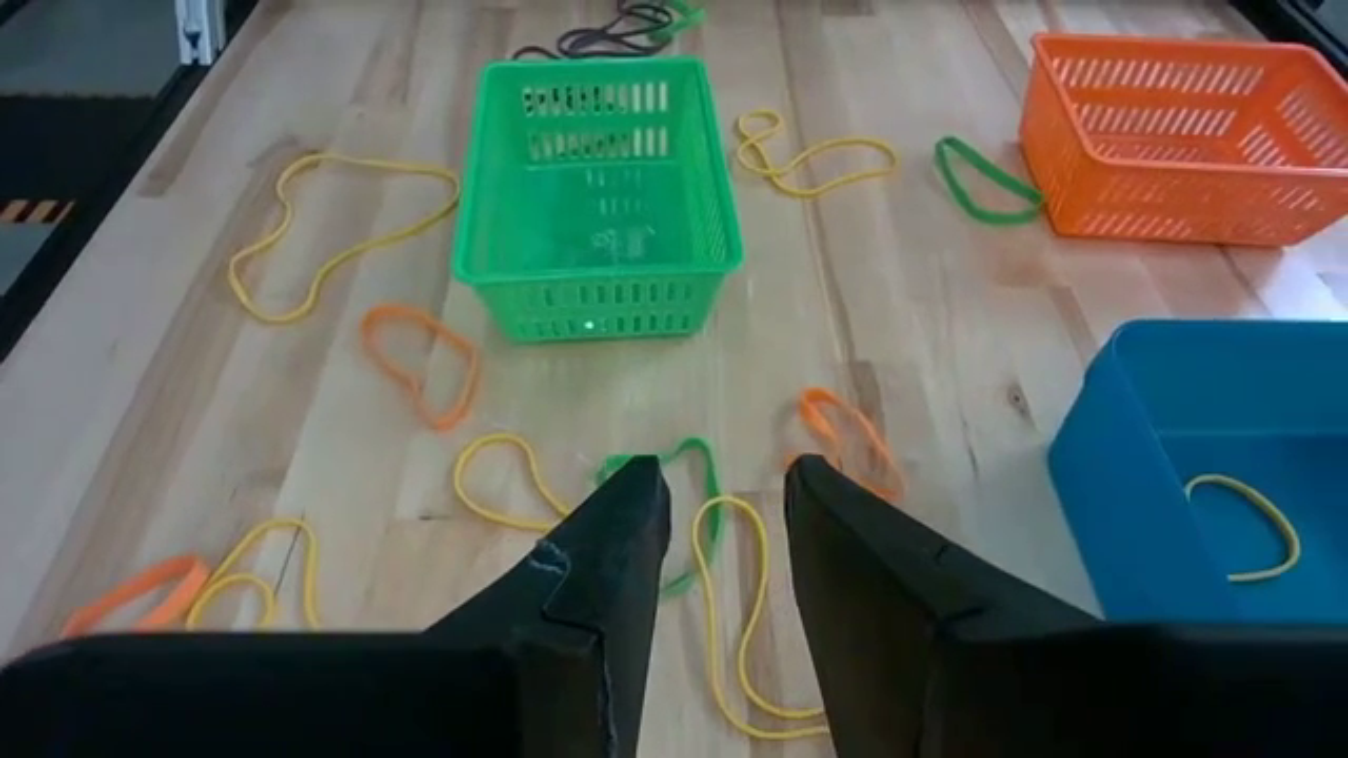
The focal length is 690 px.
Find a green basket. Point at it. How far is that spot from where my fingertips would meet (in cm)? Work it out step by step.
Where the fingertips would meet: at (736, 490), depth ~ 10.9 cm
Green basket: at (597, 245), depth ~ 34.8 cm
Forward = object depth - fingertip depth = 34.8 - 10.9 = 23.9 cm
Right of the fingertips ~ -4.7 cm
Down from the fingertips ~ -8.3 cm
Straight-line distance = sqrt(forward**2 + right**2 + down**2) = sqrt(23.9**2 + (-4.7)**2 + (-8.3)**2) = 25.7 cm
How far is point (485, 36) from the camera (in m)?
0.464
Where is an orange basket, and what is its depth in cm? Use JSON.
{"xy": [1186, 133], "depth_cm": 40.1}
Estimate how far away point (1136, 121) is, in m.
0.398
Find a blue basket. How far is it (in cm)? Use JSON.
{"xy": [1214, 396], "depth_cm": 26.9}
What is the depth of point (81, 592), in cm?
24.1
